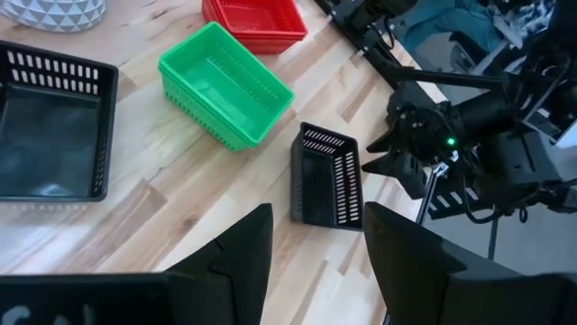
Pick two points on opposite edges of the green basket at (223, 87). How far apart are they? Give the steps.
Actual span ≈ 12.2 cm
Edge pixels: (194, 118), (251, 54)
Span in the image = √((251 - 194)² + (118 - 54)²) = 86 px
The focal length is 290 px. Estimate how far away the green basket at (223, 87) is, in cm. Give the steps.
Depth = focal length × actual span / span in the image = 290 × 12.2 / 86 = 41.1 cm
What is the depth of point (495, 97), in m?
0.335
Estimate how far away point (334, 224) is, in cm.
47.4
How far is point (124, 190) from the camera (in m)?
0.336
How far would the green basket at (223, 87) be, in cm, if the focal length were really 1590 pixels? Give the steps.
Depth = focal length × actual span / span in the image = 1590 × 12.2 / 86 = 225.6 cm
